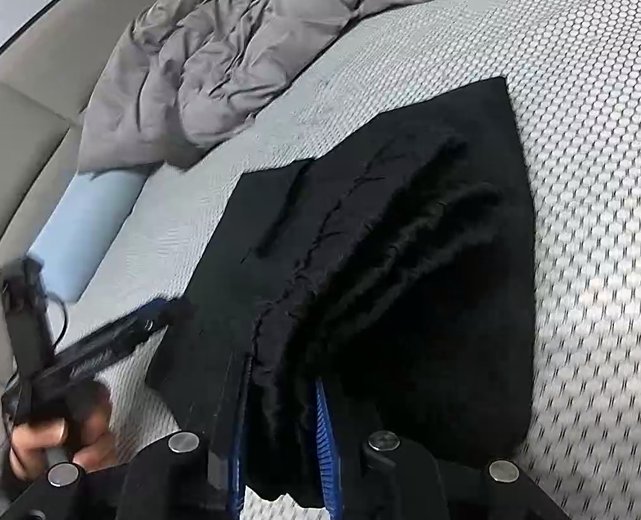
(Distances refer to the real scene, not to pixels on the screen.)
Question: What's the length of the vector from point (605,379) to point (127,155)? No need to be exact.
Answer: About 102 centimetres.

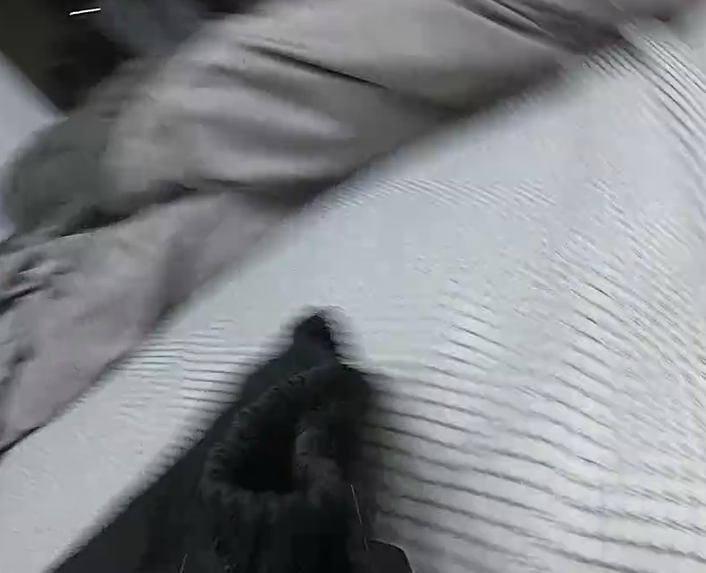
Question: What's the length of the vector from point (325,105) to point (175,116)? No need to be exact.
Answer: About 17 centimetres.

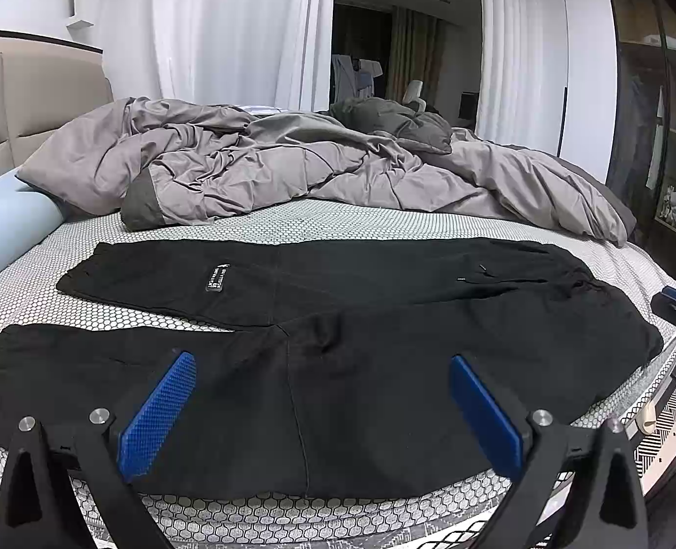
Question: What's the length of the vector from point (488,204) to point (448,153)? No need to be exact.
Answer: About 17 centimetres.

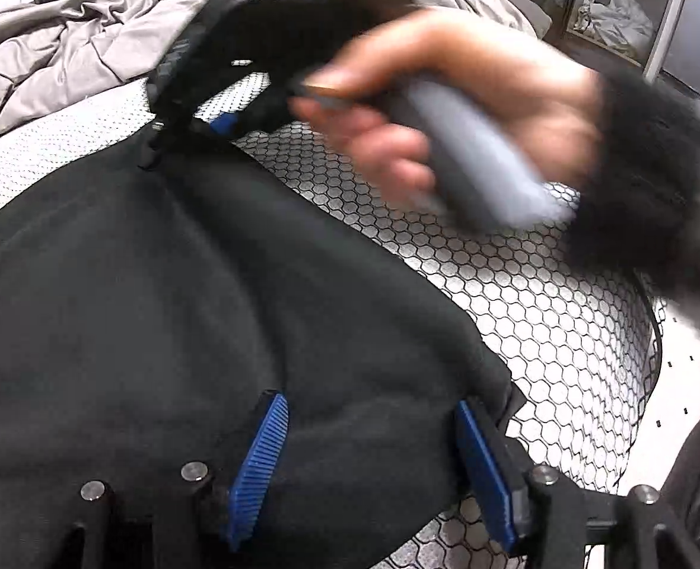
Question: What's the length of the vector from point (177,303) to point (454,151)? No need to be exact.
Answer: About 13 centimetres.

